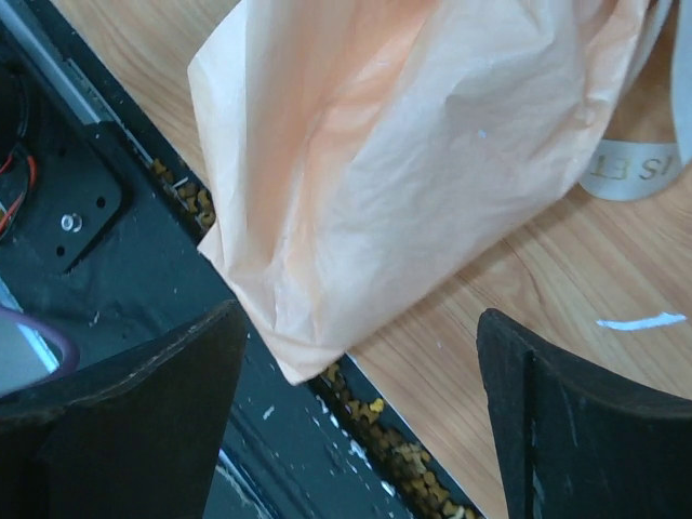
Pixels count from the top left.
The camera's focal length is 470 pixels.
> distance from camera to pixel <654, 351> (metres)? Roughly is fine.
approx. 0.18 m
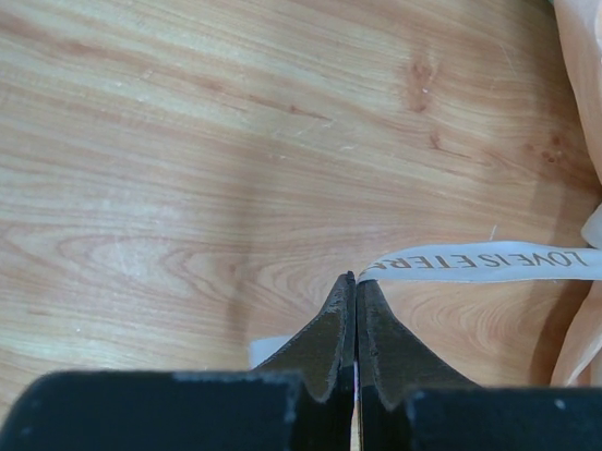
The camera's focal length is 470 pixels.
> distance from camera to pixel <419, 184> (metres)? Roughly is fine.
approx. 0.24 m
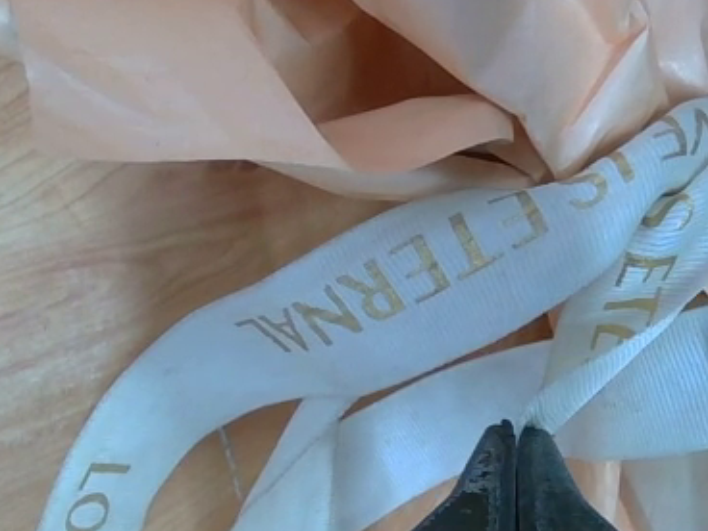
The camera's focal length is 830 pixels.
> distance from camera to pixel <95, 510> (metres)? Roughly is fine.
approx. 0.17 m
